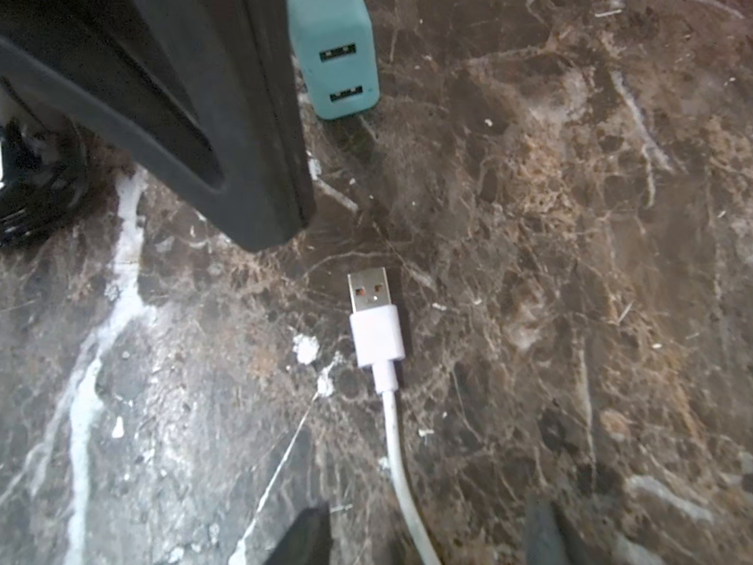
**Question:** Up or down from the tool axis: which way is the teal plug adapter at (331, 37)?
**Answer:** up

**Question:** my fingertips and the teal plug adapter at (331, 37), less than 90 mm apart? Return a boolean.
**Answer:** false

